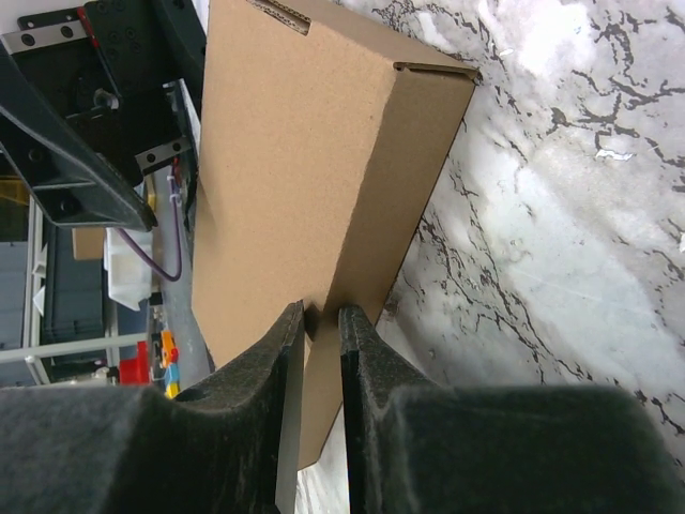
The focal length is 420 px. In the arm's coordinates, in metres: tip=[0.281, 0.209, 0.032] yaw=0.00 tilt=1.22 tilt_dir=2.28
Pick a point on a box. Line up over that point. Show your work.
Box: at (332, 115)
Spot straight below the gripper: (379, 303)
Gap right in the picture ≈ 0.023 m, ignoring height (the point only appears left of the landing spot because of the viewpoint)
Gap up in the picture ≈ 0.061 m
Picture right, in the arm's axes = (cos(yaw), sin(yaw)) = (cos(0.00), sin(0.00)) = (1.000, 0.000)
Picture up, in the arm's axes = (-sin(yaw), cos(yaw)) = (0.000, 1.000)
Move = gap right · picture right + gap up · picture up = 0.023 · (1.000, 0.000) + 0.061 · (0.000, 1.000) = (0.023, 0.061) m
New position = tip + move = (0.281, 0.209) + (0.023, 0.061) = (0.304, 0.270) m
Distance to move = √(0.023² + 0.061²) = 0.065 m
Lined up to begin with (within 0.02 m)? 0.065 ≥ 0.02, so no
